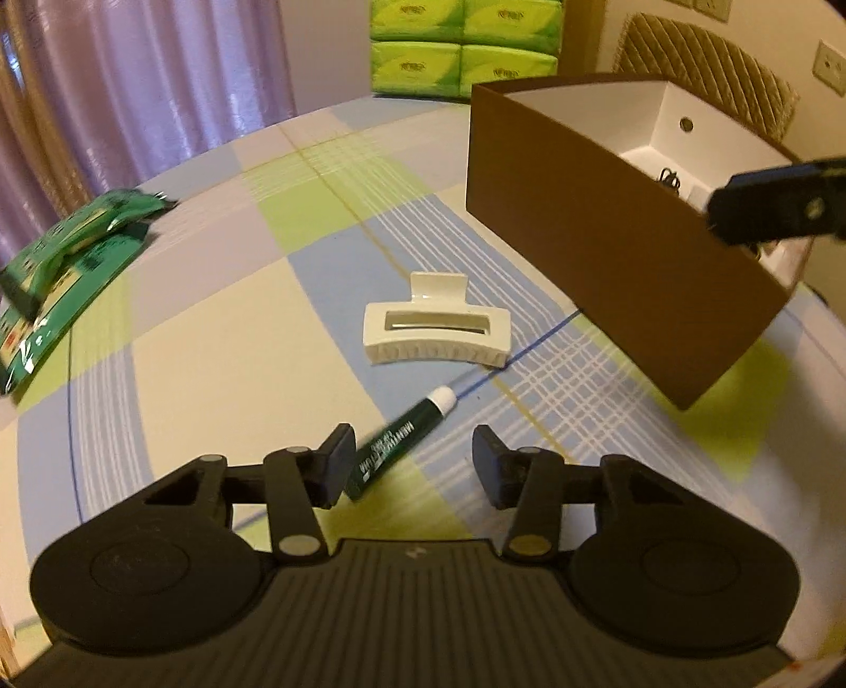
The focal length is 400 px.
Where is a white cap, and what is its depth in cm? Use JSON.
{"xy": [442, 397], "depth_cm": 21.9}
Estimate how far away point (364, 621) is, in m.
0.044
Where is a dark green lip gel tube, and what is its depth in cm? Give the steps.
Location: (392, 443)
Opposite edges: (385, 427), (407, 451)
Size in the image = sqrt((407 - 385)^2 + (451 - 427)^2) = 33 px
Actual size ≈ 1.8 cm
Depth = focal length * actual size / size in the image = 400 * 1.8 / 33 = 21.8 cm
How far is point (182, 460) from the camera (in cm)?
20.1
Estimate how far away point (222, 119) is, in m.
1.049
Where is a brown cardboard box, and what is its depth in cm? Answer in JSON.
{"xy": [559, 151], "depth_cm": 21.1}
